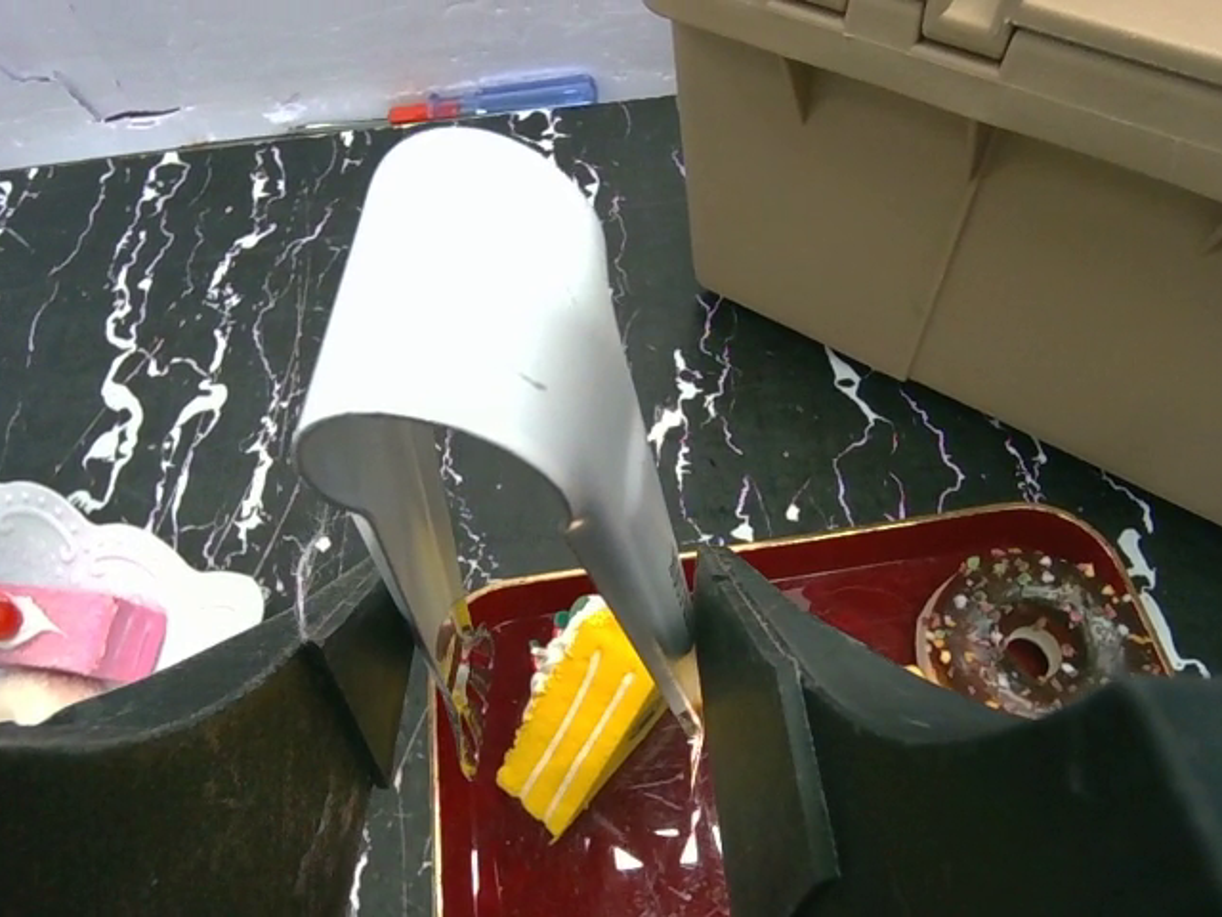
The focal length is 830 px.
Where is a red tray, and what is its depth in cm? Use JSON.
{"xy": [669, 820], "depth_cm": 27.0}
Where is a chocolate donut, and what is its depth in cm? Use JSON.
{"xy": [1028, 640], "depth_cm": 26.2}
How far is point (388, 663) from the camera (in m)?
0.12
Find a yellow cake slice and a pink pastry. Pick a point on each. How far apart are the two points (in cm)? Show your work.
Yellow cake slice: pixel (577, 717), depth ~ 26.2 cm
Pink pastry: pixel (52, 627), depth ~ 28.7 cm
Offset across the image ~ 18.6 cm
Depth offset = 28.7 - 26.2 = 2.5 cm
Straight-line distance = sqrt(offset across the image**2 + depth offset**2) = sqrt(18.6**2 + 2.5**2) = 18.8 cm
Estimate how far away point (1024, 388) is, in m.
0.30
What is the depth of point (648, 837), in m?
0.27
